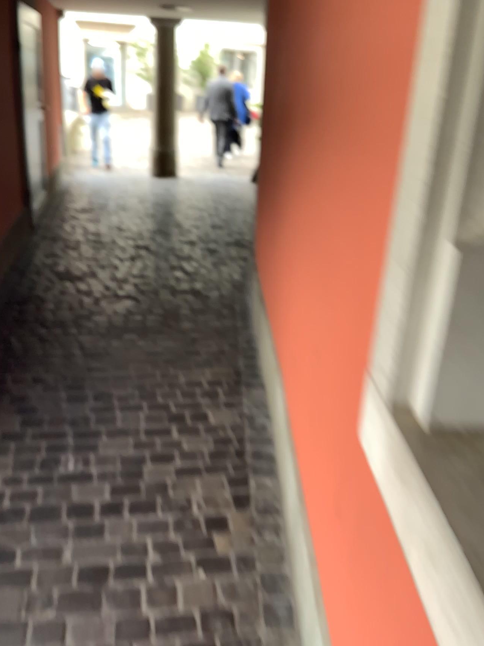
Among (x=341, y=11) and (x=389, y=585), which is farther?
(x=341, y=11)

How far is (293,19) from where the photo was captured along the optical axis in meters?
2.48

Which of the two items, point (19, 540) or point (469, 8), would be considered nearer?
point (469, 8)

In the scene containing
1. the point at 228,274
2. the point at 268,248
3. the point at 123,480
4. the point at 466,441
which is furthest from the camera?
the point at 228,274

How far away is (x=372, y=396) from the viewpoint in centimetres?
97

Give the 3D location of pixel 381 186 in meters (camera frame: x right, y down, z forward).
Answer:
(0.23, -0.23, 1.01)

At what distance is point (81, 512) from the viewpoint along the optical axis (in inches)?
77.7

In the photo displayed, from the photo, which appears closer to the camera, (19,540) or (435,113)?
(435,113)

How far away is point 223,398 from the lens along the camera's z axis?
2.74 m

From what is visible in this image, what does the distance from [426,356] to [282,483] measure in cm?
142

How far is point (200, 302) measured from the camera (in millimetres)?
3861

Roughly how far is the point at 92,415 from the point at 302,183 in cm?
126

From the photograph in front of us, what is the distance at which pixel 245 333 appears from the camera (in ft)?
11.3

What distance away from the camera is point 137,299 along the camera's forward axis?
12.6 feet

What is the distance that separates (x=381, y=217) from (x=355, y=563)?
592mm

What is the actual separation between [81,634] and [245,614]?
16.6 inches

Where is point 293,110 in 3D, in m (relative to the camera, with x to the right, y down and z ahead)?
(0.21, -0.87, 2.49)

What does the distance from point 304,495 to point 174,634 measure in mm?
479

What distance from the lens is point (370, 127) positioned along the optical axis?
113 centimetres

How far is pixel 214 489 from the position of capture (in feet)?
6.98

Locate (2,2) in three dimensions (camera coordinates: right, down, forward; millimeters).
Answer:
(-1589, -2123, 3975)

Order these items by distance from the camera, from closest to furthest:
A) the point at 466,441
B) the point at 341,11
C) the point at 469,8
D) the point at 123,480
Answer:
the point at 469,8 → the point at 466,441 → the point at 341,11 → the point at 123,480

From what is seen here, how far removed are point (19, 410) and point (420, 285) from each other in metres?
2.10
